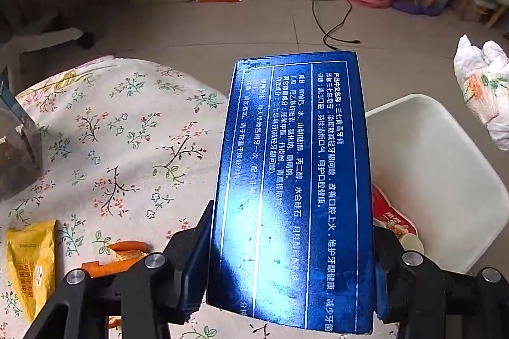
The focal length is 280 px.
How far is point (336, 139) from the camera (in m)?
0.096
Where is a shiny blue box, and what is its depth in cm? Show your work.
Pixel: (292, 217)
Edge pixels: (218, 181), (370, 194)
Span in pixels = √((370 − 218)² + (194 − 181)²) = 153 px
True span ≈ 5.3 cm
Depth = focal length × true span / span in pixels = 280 × 5.3 / 153 = 9.7 cm
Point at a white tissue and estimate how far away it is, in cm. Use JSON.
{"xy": [502, 110], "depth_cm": 9.7}
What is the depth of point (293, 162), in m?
0.096
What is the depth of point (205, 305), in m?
0.204
